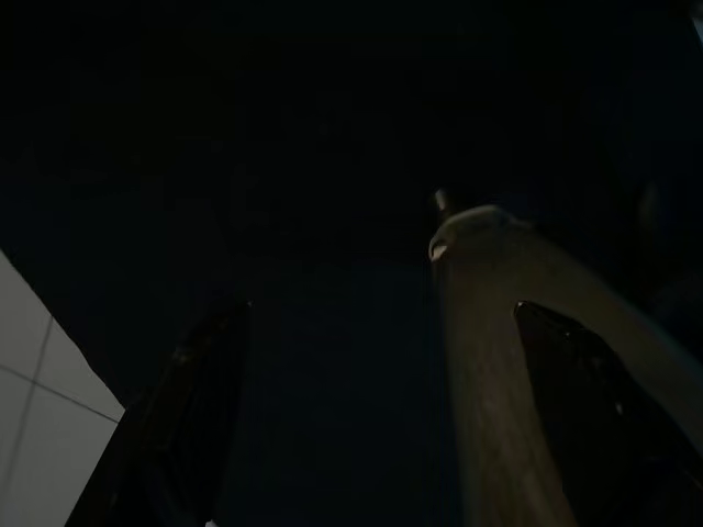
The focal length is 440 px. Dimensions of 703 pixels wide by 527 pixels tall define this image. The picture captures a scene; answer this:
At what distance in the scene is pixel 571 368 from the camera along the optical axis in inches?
3.14

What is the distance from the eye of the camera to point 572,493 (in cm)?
7.8

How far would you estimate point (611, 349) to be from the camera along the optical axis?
0.264ft

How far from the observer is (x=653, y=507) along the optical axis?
0.238 feet

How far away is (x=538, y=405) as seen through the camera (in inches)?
3.72

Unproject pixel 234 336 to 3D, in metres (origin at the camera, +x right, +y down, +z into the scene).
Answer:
(-0.026, 0.015, 0.093)

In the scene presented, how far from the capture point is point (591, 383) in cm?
7.4

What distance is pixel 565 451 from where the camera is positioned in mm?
84

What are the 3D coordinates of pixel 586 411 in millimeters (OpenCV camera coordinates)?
(42, 26, 77)

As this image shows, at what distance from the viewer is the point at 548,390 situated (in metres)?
0.090

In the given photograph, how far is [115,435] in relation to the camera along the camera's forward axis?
6.6 centimetres

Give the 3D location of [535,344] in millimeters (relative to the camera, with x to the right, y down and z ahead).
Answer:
(41, 18, 97)
